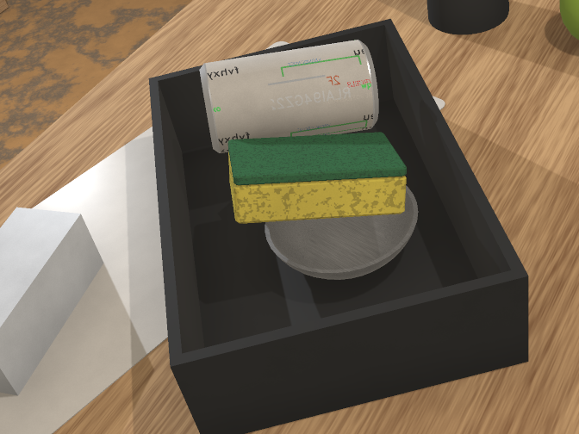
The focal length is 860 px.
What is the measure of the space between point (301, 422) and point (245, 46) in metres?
0.45

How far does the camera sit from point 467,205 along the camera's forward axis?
0.54 metres

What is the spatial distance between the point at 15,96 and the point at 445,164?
6.053 ft

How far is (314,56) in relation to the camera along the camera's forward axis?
0.61 m

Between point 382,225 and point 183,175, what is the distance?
181 mm

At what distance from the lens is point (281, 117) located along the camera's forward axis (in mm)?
604

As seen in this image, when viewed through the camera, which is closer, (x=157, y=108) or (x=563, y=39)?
(x=157, y=108)

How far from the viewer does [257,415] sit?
0.50 meters

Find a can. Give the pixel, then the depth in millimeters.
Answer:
(291,93), 600 millimeters

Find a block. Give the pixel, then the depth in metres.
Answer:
(13, 300), 0.562 metres

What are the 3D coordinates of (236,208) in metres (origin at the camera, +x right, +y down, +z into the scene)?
(-0.033, -0.005, 0.531)

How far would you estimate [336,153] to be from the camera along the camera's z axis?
556 millimetres

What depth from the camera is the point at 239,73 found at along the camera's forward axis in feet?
1.98

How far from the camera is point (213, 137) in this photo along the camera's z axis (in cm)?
60.9

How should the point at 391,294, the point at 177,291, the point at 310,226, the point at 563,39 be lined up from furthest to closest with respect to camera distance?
the point at 563,39 > the point at 310,226 > the point at 391,294 > the point at 177,291

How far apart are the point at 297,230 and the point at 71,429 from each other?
20.4 centimetres

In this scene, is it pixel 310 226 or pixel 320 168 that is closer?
pixel 320 168

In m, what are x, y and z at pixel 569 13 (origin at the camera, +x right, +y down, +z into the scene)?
(0.233, -0.170, 0.714)

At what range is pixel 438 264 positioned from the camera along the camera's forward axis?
1.907ft

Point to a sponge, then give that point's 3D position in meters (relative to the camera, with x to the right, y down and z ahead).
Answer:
[315, 177], at (0.016, -0.024, 0.527)
